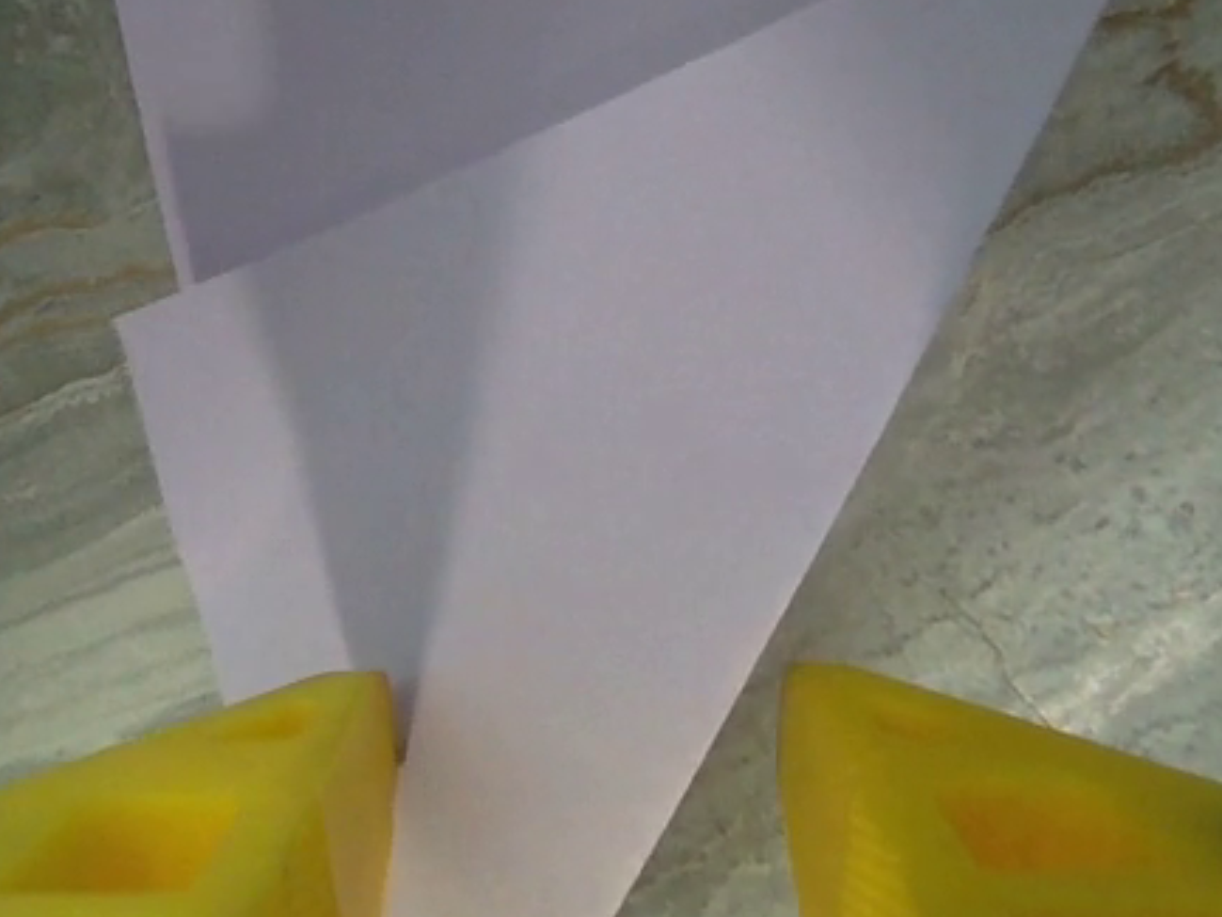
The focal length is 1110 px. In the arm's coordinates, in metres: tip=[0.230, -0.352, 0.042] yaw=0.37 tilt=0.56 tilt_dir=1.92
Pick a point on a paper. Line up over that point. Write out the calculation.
Paper: at (515, 444)
Where the gripper would land: (577, 674)
Offset right in the image ≈ -0.007 m
Offset up in the image ≈ 0.024 m
Image right, in the arm's axes = (cos(yaw), sin(yaw)) = (cos(0.37), sin(0.37)) = (0.932, 0.362)
Image up, in the arm's axes = (-sin(yaw), cos(yaw)) = (-0.362, 0.932)
Move = offset right * image right + offset up * image up = -0.007 * (0.932, 0.362) + 0.024 * (-0.362, 0.932) = (-0.015, 0.020) m
Target = tip + move = (0.230, -0.352) + (-0.015, 0.020) = (0.215, -0.332) m
Distance to move = sqrt((-0.015)^2 + 0.020^2) = 0.025 m
Lined up already (within 0.02 m)? 0.025 >= 0.02, so no
